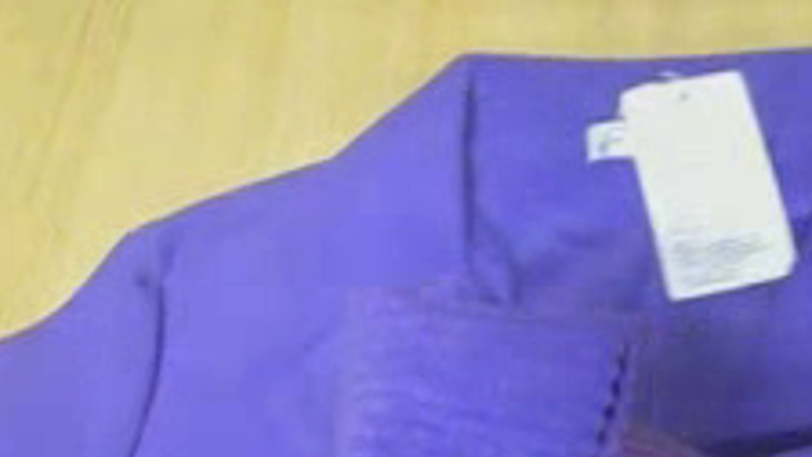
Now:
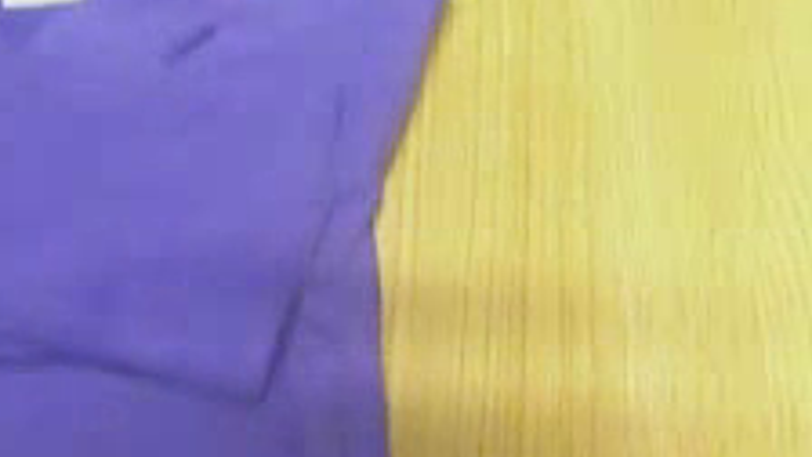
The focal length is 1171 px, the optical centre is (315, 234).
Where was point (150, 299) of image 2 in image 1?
out of view
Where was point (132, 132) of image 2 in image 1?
out of view
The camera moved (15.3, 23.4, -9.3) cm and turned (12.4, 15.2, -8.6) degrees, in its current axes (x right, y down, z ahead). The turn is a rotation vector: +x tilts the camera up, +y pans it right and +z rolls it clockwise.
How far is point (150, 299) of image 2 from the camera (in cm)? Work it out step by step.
Same point in image 1: out of view, so can't triangulate
Estimated depth: about 35.5 cm
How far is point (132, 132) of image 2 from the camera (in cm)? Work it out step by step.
Same point in image 1: out of view, so can't triangulate
Estimated depth: about 42.0 cm
